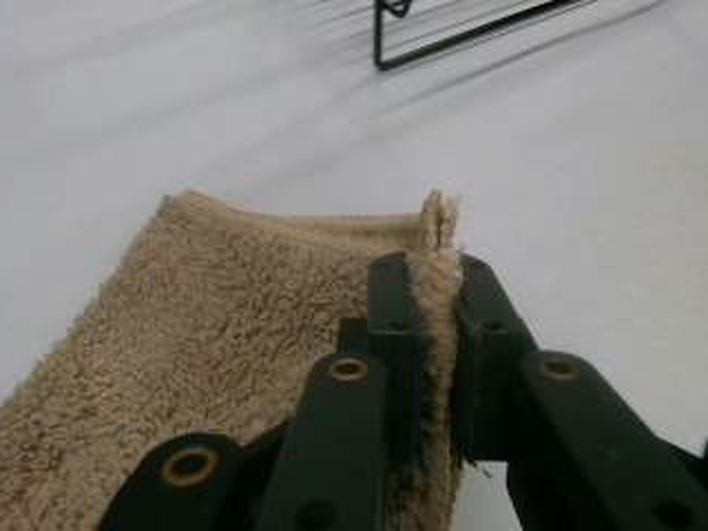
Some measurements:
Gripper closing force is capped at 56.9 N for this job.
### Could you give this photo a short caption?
Robot gripper pinching a fuzzy tan cloth

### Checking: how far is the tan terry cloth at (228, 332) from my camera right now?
14.9 cm

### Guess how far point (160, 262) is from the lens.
17.6 cm

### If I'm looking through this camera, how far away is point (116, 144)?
21.2 cm

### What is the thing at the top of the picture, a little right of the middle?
Part of a black wire frame

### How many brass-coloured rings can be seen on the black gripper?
There are three brass-coloured rings.

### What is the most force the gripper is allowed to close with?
The closing force is capped at 56.9 N.

